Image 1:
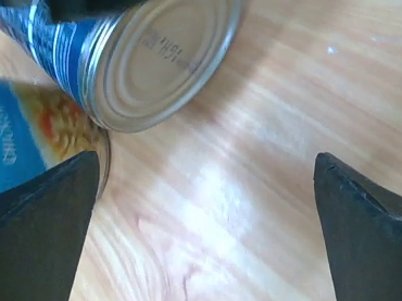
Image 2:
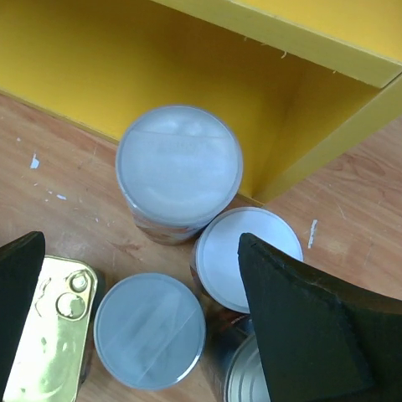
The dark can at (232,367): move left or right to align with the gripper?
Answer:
Left
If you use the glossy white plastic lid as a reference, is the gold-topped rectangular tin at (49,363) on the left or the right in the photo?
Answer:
Left
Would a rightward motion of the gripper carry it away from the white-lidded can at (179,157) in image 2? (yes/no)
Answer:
No
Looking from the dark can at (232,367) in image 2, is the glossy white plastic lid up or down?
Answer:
Up
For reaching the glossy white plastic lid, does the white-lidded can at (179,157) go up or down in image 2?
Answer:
Down
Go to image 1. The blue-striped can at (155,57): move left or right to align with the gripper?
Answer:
Right
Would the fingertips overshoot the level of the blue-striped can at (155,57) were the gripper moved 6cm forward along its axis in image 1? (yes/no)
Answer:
Yes
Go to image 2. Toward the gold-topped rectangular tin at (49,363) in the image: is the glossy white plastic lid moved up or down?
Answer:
Down
